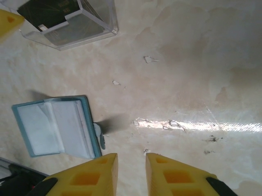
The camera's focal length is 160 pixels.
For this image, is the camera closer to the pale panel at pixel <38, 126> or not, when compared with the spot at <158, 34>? no
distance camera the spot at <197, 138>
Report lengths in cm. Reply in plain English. I'd estimate 16.4 centimeters.
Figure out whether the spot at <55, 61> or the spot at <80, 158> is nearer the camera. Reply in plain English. That would be the spot at <55, 61>.
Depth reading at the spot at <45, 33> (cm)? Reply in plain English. Depth: 17.9 centimeters.
